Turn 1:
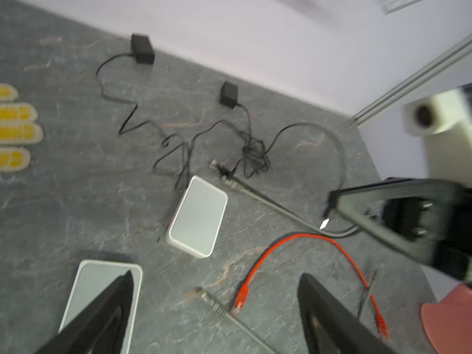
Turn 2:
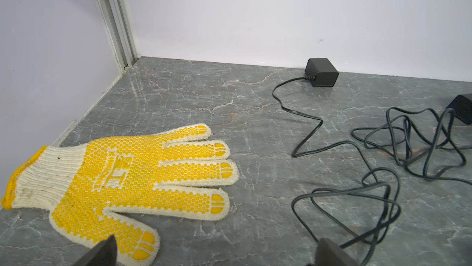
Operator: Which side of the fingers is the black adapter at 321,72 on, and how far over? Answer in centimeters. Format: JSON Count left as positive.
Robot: {"left_cm": -18.5}
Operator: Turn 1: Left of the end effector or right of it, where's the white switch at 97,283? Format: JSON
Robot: {"result": "left"}
